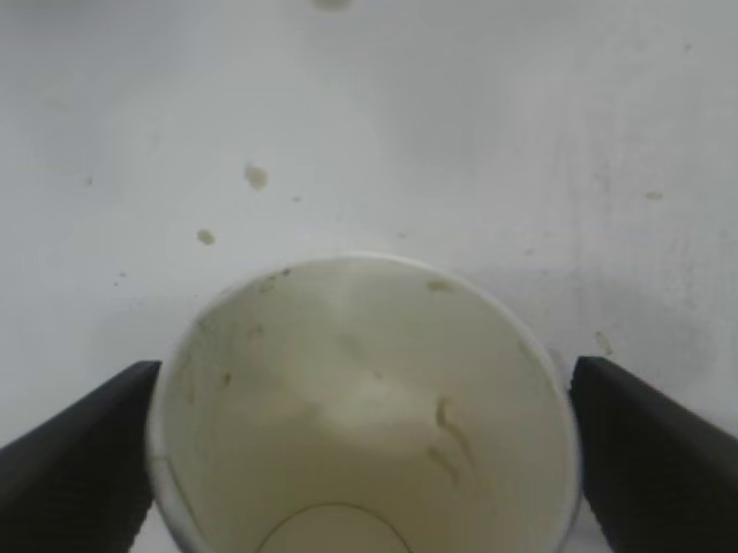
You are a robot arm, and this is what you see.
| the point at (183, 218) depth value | 16.6 centimetres. |
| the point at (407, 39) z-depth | 13.0 centimetres. |
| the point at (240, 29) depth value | 13.7 centimetres. |
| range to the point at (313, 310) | 12.7 centimetres. |
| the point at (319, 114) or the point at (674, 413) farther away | The point at (319, 114). |
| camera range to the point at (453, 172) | 14.1 centimetres. |
